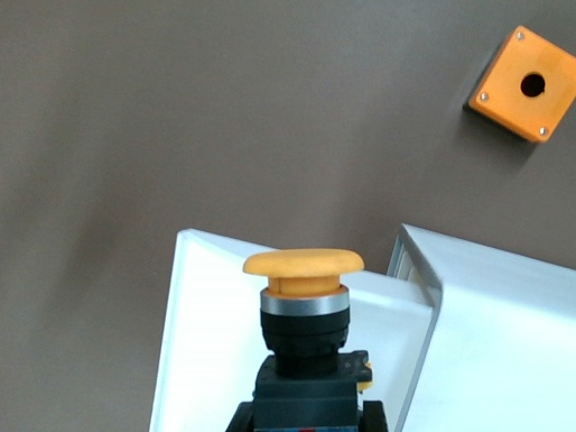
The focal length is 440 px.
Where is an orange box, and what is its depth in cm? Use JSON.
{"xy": [531, 83], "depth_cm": 39.5}
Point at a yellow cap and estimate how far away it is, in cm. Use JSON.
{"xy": [297, 272], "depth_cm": 13.8}
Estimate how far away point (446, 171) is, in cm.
47.2
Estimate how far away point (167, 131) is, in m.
0.483
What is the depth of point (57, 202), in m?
0.510
